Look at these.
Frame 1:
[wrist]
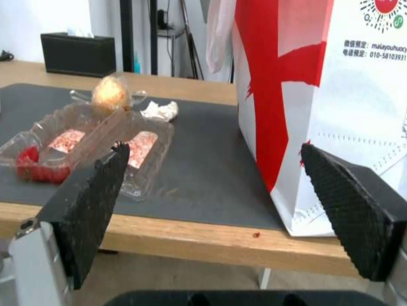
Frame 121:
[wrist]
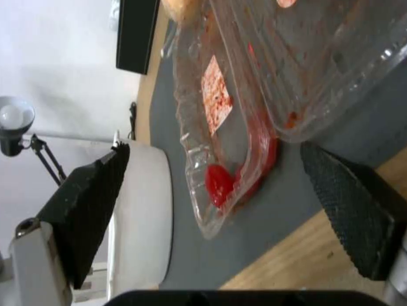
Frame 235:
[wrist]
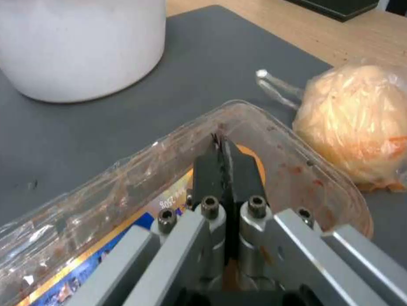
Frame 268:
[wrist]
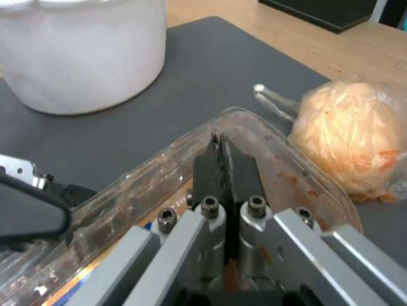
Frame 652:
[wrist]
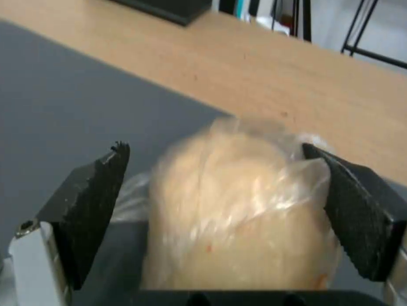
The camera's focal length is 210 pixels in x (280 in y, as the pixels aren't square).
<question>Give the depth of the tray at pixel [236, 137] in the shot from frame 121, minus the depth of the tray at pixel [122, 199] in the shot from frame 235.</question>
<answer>4.5 centimeters</answer>
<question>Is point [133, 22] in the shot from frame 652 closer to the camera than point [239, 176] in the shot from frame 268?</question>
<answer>No</answer>
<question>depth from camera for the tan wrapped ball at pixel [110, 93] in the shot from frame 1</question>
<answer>~48.0 centimeters</answer>
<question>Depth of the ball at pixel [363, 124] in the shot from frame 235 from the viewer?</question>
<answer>~14.4 centimeters</answer>
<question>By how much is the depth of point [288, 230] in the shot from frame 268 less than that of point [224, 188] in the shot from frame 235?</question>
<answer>3.5 centimeters</answer>
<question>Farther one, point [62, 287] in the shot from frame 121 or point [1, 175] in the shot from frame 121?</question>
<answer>Point [1, 175] in the shot from frame 121</answer>
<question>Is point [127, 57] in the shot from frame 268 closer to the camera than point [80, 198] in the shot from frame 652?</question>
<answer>No</answer>
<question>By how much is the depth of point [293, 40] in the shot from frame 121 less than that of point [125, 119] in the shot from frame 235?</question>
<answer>6.6 centimeters</answer>
